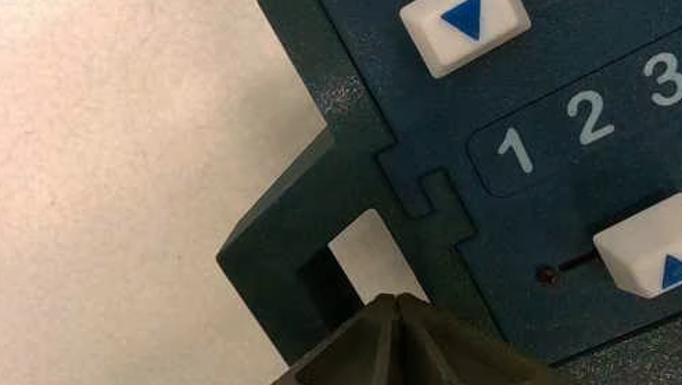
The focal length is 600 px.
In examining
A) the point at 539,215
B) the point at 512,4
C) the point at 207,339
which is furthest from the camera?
the point at 207,339

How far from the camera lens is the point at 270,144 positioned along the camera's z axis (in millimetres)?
211

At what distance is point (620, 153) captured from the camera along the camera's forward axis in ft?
0.368

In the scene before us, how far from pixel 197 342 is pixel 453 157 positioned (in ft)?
0.534

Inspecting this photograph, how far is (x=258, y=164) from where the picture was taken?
8.43 inches

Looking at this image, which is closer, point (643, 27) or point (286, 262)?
point (643, 27)

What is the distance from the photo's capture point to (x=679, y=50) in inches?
4.13

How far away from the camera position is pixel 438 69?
101 mm

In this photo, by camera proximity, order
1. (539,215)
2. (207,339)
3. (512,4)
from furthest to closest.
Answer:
(207,339) → (539,215) → (512,4)

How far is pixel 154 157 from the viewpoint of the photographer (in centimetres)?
21.6

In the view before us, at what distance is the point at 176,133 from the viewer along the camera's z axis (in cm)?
21.3

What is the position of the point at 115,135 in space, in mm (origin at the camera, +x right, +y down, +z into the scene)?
(-79, -20, 215)

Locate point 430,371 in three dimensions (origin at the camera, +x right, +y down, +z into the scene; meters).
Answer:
(0.015, 0.030, 0.099)

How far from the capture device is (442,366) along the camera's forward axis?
0.309 ft

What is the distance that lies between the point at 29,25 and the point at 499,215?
0.562 ft

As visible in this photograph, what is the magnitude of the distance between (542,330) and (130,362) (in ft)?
0.592

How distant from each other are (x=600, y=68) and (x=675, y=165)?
0.025m

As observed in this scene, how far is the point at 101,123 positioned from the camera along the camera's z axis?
0.214 metres

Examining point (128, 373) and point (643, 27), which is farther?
point (128, 373)

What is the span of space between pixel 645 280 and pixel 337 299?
0.066m

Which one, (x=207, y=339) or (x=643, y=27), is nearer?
(x=643, y=27)

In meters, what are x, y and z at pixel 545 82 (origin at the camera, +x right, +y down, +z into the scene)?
(0.037, -0.020, 0.108)

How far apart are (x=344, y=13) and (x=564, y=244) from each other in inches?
2.46
